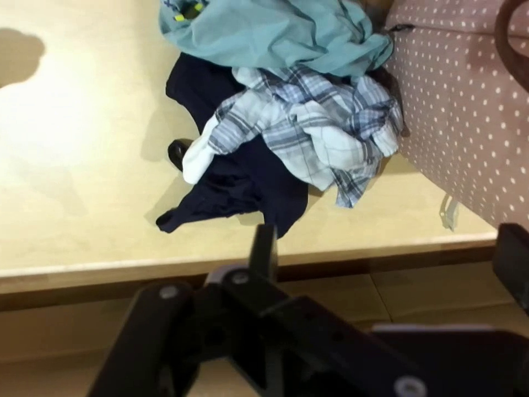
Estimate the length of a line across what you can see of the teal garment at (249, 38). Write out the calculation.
True span: about 29.7 cm
Opposite edges: (166, 38), (389, 38)
Span in pixels = 389 - 166 = 223 px
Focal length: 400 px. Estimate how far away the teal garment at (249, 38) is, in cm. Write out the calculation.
Distance = focal length * true span / span in pixels = 400 * 29.7 / 223 = 53.3 cm
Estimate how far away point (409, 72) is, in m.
0.52
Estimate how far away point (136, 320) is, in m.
0.10
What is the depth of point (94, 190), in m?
0.66
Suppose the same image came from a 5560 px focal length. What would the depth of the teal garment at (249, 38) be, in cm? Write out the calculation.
Distance = focal length * true span / span in pixels = 5560 * 29.7 / 223 = 740.5 cm
